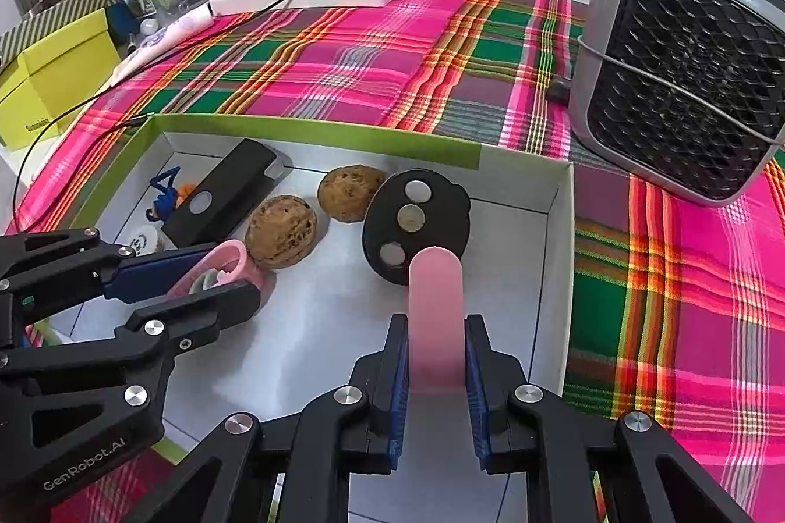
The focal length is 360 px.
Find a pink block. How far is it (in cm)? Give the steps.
Pixel: (436, 280)
Edges: (436, 246), (436, 392)
Apparent size = 392 − 246 = 146 px
Physical size ≈ 4.7 cm
Depth = focal length × physical size / apparent size = 360 × 4.7 / 146 = 11.6 cm
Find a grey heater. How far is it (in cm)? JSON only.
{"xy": [692, 70], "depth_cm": 11.1}
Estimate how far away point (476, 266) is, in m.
0.148
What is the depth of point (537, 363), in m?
0.118
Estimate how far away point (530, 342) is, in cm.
13.0
